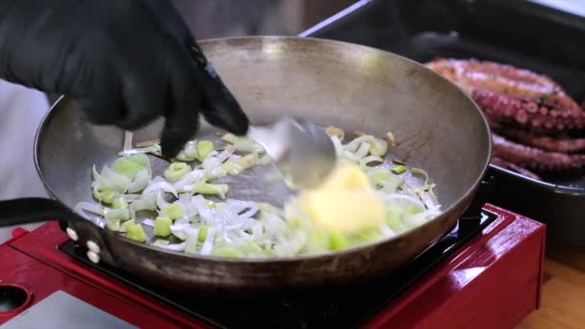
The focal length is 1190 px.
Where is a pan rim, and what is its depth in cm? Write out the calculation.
Location: (315, 255)
Edge pixels: (41, 178), (488, 151)
Apparent size = sqrt((488 - 41)**2 + (178 - 151)**2) = 448 px
Physical size ~ 27.0 cm
Depth = focal length * physical size / apparent size = 1190 * 27.0 / 448 = 71.7 cm
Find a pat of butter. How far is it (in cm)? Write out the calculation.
Location: (344, 202)
Edge pixels: (299, 198), (385, 205)
Apparent size = sqrt((385 - 299)**2 + (205 - 198)**2) = 86 px
Physical size ~ 5.9 cm
Depth = focal length * physical size / apparent size = 1190 * 5.9 / 86 = 81.6 cm
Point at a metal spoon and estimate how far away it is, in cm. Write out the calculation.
Location: (297, 150)
Edge pixels: (250, 126), (329, 172)
Apparent size = sqrt((329 - 250)**2 + (172 - 126)**2) = 91 px
Physical size ~ 6.1 cm
Depth = focal length * physical size / apparent size = 1190 * 6.1 / 91 = 79.8 cm
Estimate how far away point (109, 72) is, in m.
0.716
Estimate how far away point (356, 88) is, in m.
0.948
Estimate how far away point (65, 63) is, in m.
0.720
